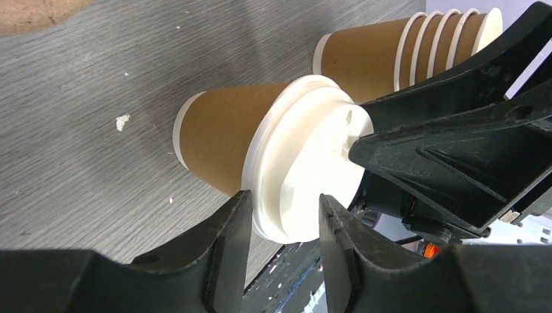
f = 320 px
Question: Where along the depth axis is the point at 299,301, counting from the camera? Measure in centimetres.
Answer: 37.6

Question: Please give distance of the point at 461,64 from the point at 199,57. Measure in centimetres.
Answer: 16.4

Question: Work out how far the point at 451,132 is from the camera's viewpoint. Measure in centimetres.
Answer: 14.8

